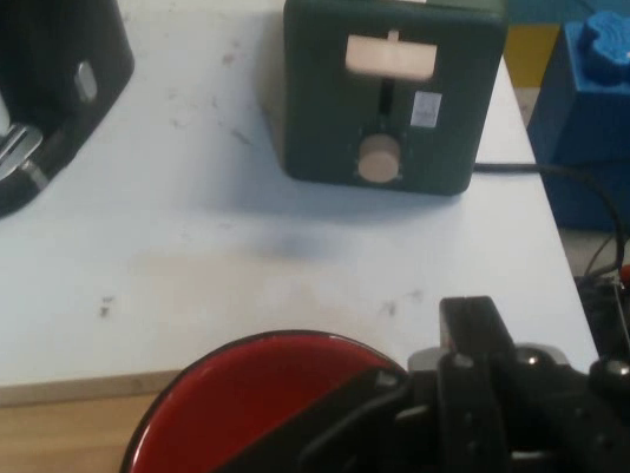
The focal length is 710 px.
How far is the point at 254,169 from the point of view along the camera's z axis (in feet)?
1.71

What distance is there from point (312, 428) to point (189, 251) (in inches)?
14.35

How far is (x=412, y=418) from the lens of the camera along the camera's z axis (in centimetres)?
13.4

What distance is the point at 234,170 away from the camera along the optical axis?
52.0cm

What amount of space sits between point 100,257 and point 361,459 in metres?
0.37

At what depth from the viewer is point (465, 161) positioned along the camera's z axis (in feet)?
1.56

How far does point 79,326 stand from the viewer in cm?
44.0

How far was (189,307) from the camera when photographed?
45.0 cm

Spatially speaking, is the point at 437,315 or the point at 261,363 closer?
the point at 261,363

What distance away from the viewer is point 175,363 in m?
0.43

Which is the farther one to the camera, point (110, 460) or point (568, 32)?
point (568, 32)

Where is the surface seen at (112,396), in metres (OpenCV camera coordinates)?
(-0.116, 0.092, 0.419)

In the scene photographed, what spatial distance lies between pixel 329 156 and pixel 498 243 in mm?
131

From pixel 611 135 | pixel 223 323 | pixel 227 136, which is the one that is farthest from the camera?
pixel 611 135

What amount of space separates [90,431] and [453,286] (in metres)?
0.23

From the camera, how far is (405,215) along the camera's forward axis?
0.50m

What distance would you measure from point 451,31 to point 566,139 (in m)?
0.70

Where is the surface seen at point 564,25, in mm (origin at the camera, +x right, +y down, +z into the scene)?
(367, -311, 1039)

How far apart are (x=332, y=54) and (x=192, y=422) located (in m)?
0.22

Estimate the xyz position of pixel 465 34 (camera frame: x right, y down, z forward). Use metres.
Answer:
(0.084, -0.113, 0.394)

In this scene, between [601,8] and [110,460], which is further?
[601,8]

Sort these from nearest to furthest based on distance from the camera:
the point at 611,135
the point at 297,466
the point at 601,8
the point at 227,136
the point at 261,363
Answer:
1. the point at 297,466
2. the point at 261,363
3. the point at 227,136
4. the point at 611,135
5. the point at 601,8

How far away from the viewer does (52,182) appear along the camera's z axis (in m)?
0.51
